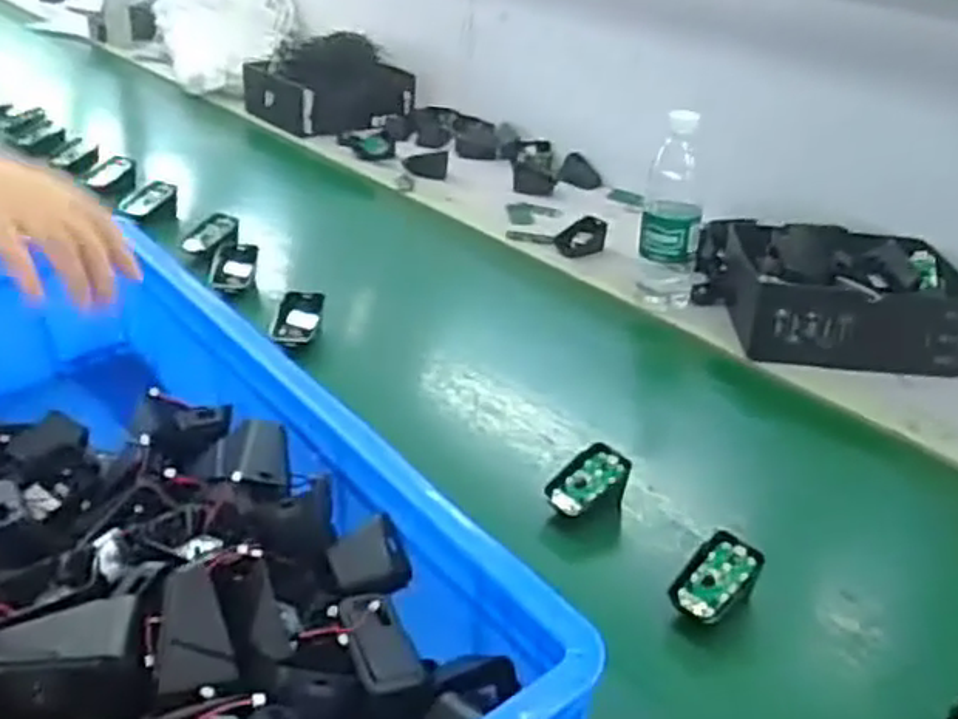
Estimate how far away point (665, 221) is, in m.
0.986
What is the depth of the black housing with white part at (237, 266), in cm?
103.5
